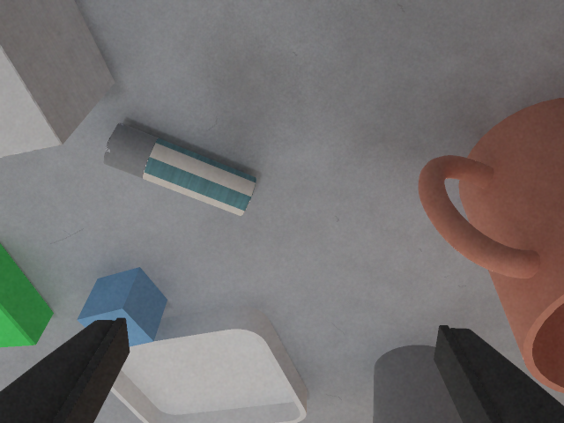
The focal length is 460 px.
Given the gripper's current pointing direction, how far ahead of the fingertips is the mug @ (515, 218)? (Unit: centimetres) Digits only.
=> 6.2
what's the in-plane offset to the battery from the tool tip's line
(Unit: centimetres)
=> left 4.9 and up 1.7
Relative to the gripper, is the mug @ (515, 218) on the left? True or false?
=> False.
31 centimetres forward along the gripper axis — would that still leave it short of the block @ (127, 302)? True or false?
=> False.
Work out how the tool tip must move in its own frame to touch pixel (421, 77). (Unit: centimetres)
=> right 5.9, up 5.8 and forward 10.6
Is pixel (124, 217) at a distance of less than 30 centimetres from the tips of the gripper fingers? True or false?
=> True.
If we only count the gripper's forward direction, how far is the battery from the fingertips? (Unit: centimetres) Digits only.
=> 10.6
